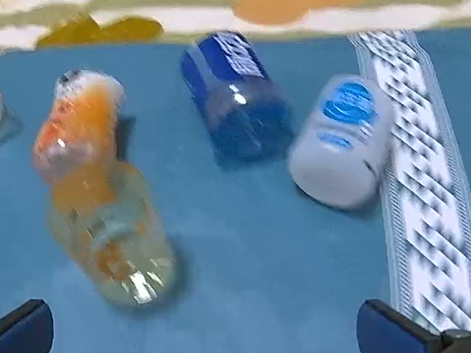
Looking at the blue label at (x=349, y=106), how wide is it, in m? 0.033 m
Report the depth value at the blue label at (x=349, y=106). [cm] 30.3 cm
